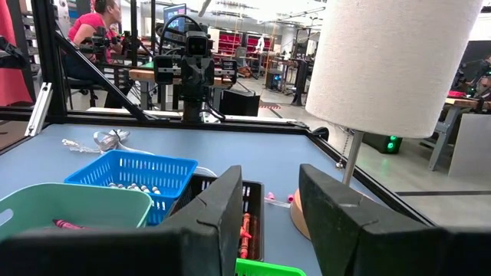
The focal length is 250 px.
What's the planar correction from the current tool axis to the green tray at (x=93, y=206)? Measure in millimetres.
206 to the left, then 138 down
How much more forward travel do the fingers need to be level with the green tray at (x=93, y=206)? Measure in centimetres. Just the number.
17.0
